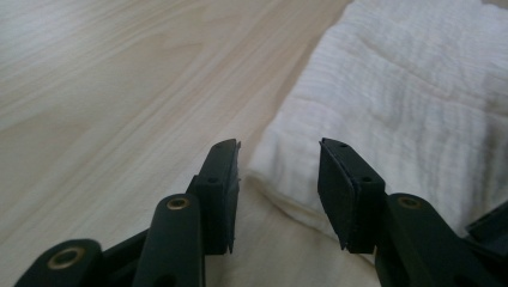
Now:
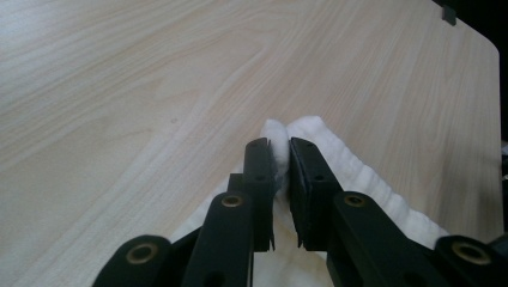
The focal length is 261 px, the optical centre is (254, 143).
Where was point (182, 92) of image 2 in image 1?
[224, 18]
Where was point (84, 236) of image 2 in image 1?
[152, 119]
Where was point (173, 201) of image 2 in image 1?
[223, 98]
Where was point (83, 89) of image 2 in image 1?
[140, 13]
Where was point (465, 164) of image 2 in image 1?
out of view
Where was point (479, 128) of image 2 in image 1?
out of view
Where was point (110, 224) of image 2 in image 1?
[172, 112]
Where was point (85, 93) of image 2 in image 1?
[142, 17]
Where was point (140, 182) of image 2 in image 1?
[194, 83]
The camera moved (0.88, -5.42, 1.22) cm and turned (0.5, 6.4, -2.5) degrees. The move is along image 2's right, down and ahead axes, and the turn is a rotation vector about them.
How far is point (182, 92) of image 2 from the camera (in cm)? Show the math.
Same point in image 1: (224, 18)
Lens distortion: small
Corrected for the turn = (224, 18) rotated by (-0.5, -6.4, 2.5) degrees = (200, 17)
Disparity in y = 17 − 92 = -75 px
Pixels from centre = 17 − 143 = -126 px
Depth = (focal length × move down − pixels from centre × move ahead) / disparity = (261 × (-5.42) − (-126) × 1.22) / (-75) = (-1414.62 − (-153.72)) / (-75) = -1260.9 / (-75) = 16.8 cm
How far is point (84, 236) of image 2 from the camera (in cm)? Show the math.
Same point in image 1: (152, 119)
Lens distortion: small
Corrected for the turn = (152, 119) rotated by (-0.5, -6.4, 2.5) degrees = (118, 115)
Disparity in y = 115 − 236 = -121 px
Pixels from centre = 115 − 143 = -28 px
Depth = (focal length × move down − pixels from centre × move ahead) / disparity = (261 × (-5.42) − (-28) × 1.22) / (-121) = (-1414.62 − (-34.16)) / (-121) = -1380.46 / (-121) = 11.4 cm
